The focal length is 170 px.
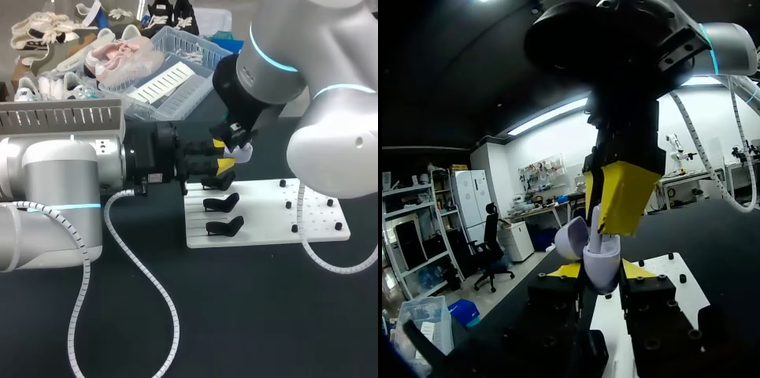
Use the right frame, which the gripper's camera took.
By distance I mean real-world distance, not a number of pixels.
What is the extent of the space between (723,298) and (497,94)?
12.940ft

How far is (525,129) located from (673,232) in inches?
141.18

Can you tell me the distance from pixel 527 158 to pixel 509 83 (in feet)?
5.739

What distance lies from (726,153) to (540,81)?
12.843 ft

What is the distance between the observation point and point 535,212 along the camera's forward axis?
298.6cm

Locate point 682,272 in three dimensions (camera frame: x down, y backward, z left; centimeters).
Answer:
(13.7, -19.8, -17.4)

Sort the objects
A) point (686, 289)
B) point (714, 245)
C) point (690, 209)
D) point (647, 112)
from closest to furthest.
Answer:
1. point (647, 112)
2. point (686, 289)
3. point (714, 245)
4. point (690, 209)

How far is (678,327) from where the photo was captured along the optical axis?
0.120ft

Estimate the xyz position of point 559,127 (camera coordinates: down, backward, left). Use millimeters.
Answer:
(-1305, -3418, 283)

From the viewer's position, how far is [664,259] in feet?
0.857

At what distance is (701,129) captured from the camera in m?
2.254

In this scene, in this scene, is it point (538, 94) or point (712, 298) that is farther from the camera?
point (538, 94)

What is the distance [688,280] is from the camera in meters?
0.174

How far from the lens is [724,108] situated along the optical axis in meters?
1.973

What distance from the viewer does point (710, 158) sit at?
7.080ft

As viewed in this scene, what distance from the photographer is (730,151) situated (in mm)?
1987

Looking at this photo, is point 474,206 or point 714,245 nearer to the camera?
point 714,245

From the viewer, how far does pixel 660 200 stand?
94.38 inches

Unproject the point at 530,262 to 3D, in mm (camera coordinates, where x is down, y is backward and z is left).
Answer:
(1157, -2479, 690)

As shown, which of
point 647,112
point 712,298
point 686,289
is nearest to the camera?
point 647,112

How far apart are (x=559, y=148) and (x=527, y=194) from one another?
122.8cm

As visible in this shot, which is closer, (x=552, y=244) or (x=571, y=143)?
(x=552, y=244)
